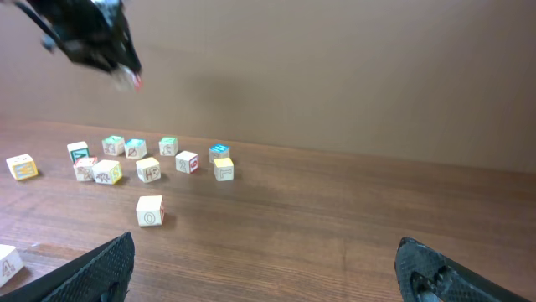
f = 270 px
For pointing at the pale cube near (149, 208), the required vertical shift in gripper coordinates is down.
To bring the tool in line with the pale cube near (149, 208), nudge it left.
